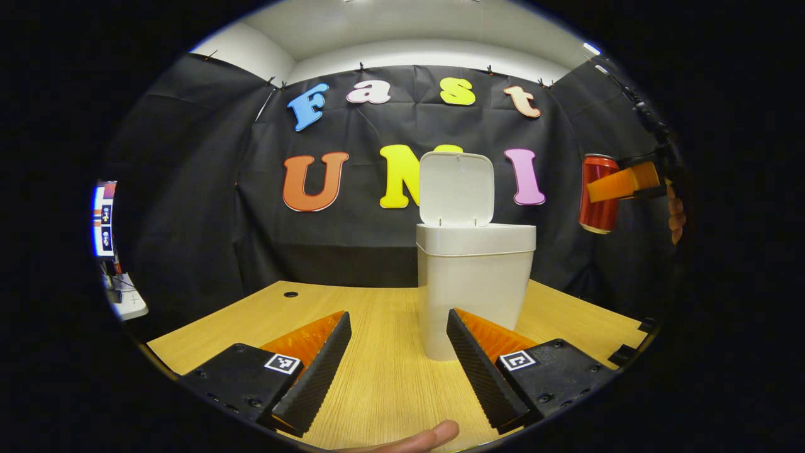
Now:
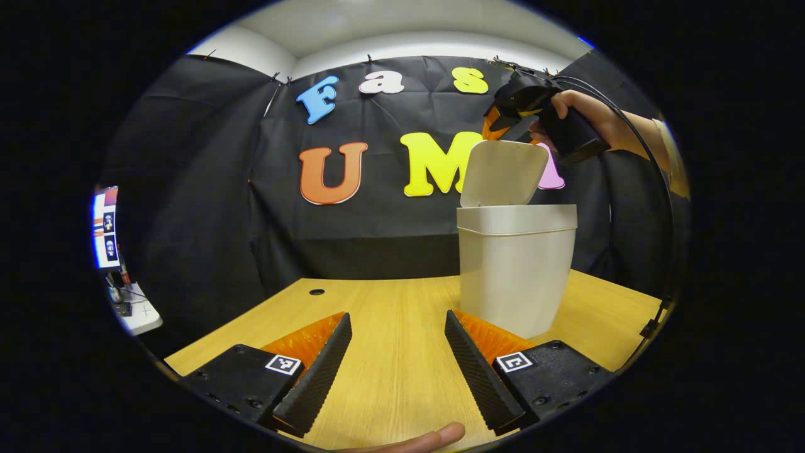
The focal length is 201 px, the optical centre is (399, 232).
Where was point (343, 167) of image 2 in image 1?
[323, 176]
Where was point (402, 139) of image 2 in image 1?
[382, 151]
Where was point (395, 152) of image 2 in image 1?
[374, 163]
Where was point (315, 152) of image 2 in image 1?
[299, 160]
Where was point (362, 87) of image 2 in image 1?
[350, 96]
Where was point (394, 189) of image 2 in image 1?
[370, 200]
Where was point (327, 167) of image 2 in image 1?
[309, 175]
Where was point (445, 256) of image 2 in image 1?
[412, 268]
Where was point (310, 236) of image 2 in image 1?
[288, 241]
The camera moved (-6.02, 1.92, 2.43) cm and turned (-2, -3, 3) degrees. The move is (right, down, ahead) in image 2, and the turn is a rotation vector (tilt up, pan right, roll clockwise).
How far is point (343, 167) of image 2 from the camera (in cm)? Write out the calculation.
In image 1: (323, 176)
Lens distortion: too large to triangulate
Depth ≈ 71.6 cm
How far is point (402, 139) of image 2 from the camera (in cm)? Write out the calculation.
In image 1: (382, 151)
Lens distortion: too large to triangulate
Depth ≈ 69.8 cm
